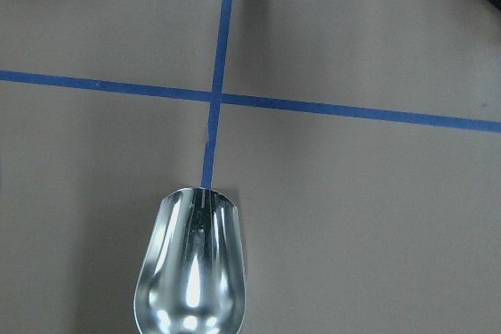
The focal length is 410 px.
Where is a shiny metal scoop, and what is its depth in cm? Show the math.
Position in the image: (189, 304)
Edge pixels: (140, 274), (244, 274)
Size in pixels = 244 - 140 = 104 px
True size ~ 9.5 cm
Distance = focal length * true size / size in pixels = 410 * 9.5 / 104 = 37.5 cm
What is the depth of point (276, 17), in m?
0.406
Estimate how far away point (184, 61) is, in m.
0.407
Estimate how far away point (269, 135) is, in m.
0.401
